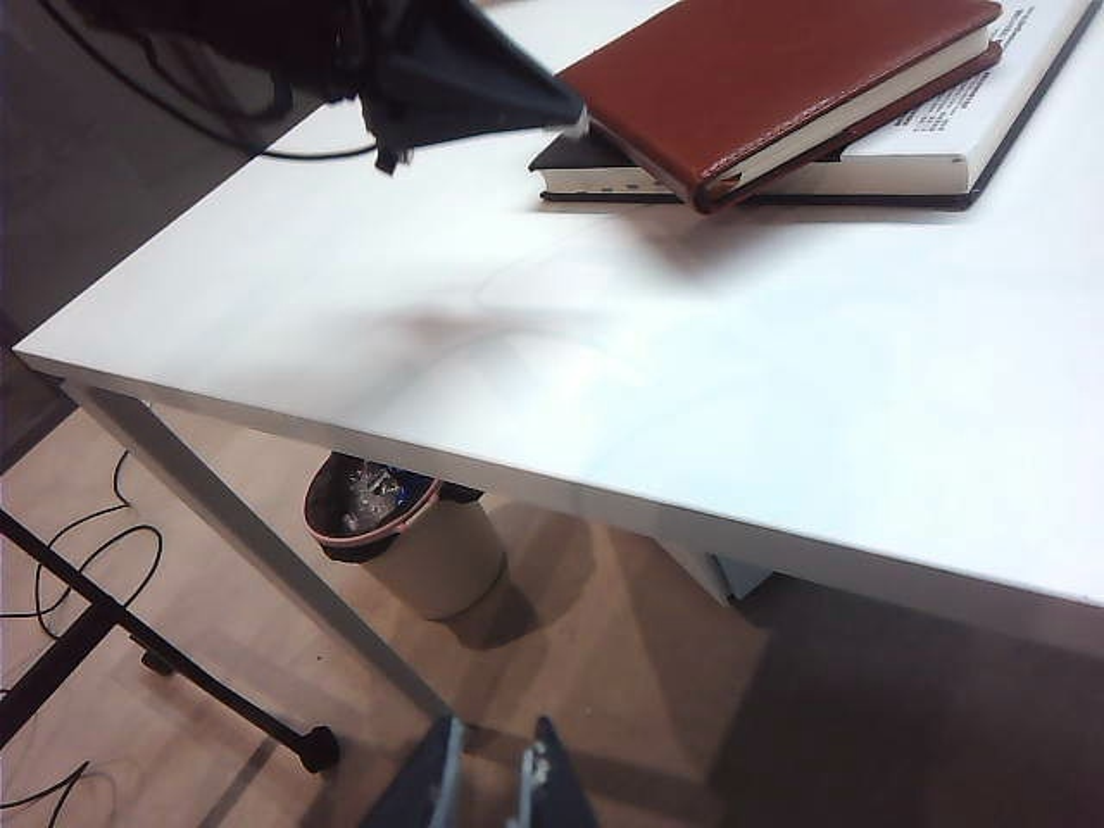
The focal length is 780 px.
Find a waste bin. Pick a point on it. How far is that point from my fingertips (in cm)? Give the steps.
Where the fingertips would meet: pixel (488, 717), depth ≈ 9.6 cm
Waste bin: pixel (420, 530), depth ≈ 114.7 cm
Forward = object depth - fingertip depth = 114.7 - 9.6 = 105.1 cm
Right of the fingertips ≈ -19.8 cm
Down from the fingertips ≈ 13.7 cm
Total distance = √(forward² + right² + down²) = √(105.1² + (-19.8)² + 13.7²) = 107.8 cm
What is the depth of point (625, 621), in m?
1.150
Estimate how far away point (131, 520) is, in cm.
190.3
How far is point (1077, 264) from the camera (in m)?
0.266
